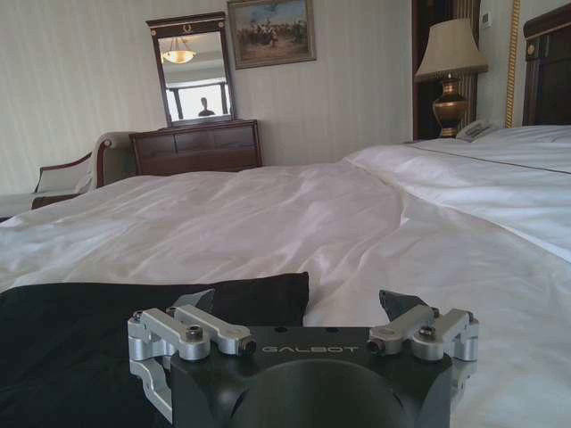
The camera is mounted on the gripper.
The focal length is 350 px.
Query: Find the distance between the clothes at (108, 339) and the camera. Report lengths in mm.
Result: 384 mm.
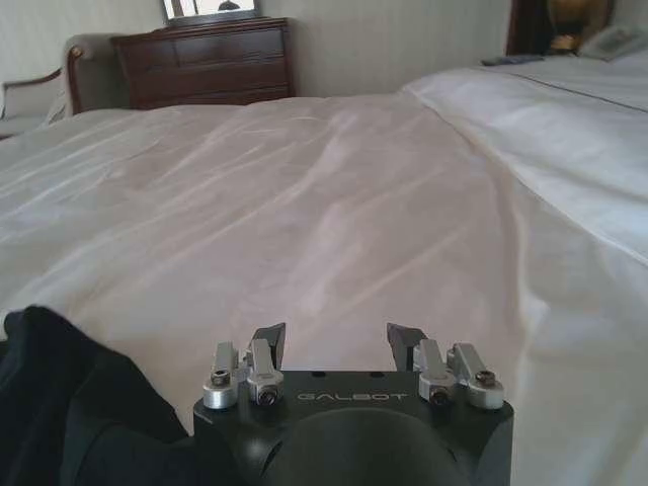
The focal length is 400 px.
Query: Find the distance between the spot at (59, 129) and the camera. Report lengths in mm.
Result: 1097 mm.
